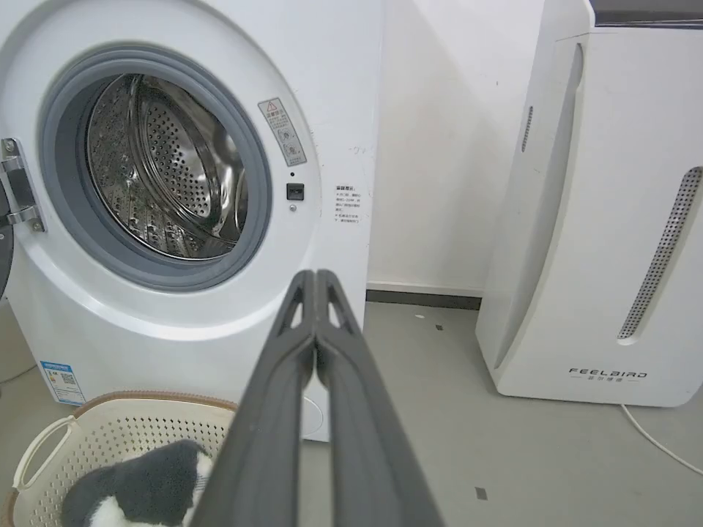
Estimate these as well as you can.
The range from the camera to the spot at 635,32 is 0.481 m.
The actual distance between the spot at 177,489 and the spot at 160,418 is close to 0.151 m.
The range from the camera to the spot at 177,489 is 0.449 m.
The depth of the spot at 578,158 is 0.554 m.
